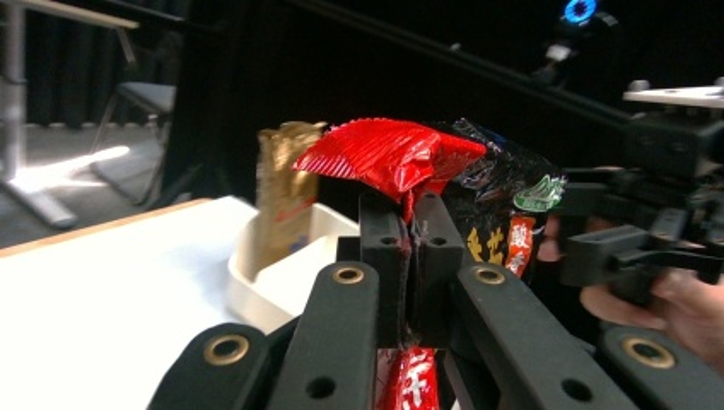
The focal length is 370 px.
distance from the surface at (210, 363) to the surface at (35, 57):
2367 mm
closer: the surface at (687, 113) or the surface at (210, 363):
The surface at (210, 363)
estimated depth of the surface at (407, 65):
1039 mm
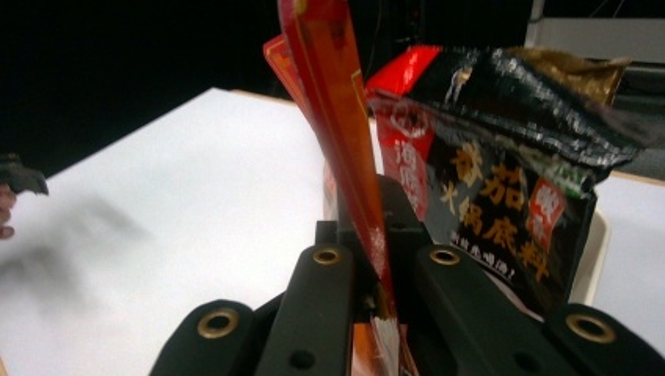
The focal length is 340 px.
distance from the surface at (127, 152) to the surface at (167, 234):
275 mm
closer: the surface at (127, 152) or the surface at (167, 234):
The surface at (167, 234)
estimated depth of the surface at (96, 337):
326 mm
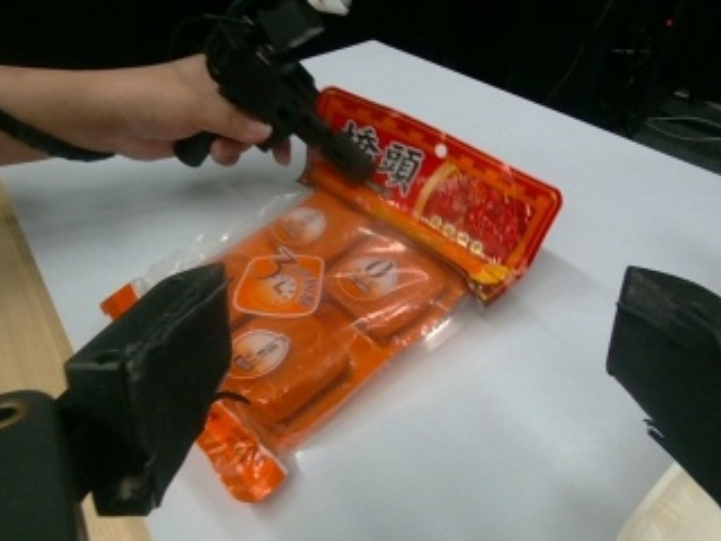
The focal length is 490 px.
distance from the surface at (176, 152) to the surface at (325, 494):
274 mm
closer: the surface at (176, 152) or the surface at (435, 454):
The surface at (435, 454)
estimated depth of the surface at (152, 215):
400 mm
